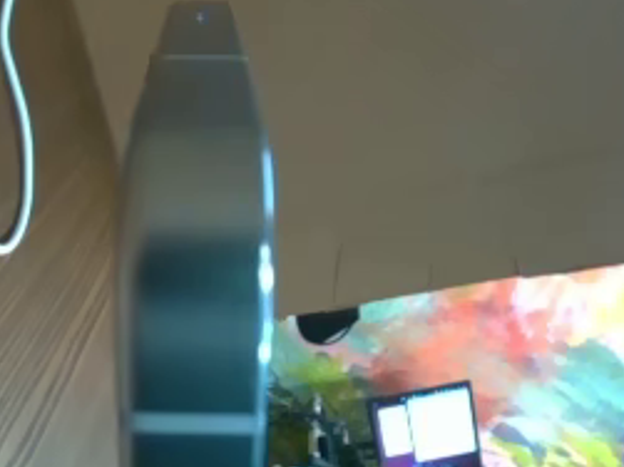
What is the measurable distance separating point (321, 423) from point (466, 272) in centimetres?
154.1

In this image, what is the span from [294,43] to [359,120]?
0.367 feet

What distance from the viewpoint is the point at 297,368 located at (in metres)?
2.527

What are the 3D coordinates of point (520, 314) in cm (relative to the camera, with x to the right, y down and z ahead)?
(60.8, 24.3, 251.0)

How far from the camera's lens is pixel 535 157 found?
0.944 metres

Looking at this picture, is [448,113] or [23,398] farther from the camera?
[448,113]

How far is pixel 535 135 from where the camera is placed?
933 millimetres

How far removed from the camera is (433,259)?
0.994 m

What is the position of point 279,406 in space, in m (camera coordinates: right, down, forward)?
(-0.107, 0.538, 2.508)

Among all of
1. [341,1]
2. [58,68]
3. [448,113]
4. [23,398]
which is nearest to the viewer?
[23,398]

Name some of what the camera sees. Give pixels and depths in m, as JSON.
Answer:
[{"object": "phone", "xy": [195, 353], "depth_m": 0.055}]

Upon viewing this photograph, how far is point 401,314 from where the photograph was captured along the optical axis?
2.500m

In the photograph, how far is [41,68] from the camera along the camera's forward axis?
29.19 inches

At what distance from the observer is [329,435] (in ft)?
7.831

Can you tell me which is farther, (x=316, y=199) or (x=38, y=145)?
(x=316, y=199)

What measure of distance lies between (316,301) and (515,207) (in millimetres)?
256

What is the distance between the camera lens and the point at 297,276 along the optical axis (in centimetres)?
99.4

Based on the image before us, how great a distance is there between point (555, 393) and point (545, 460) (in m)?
0.241
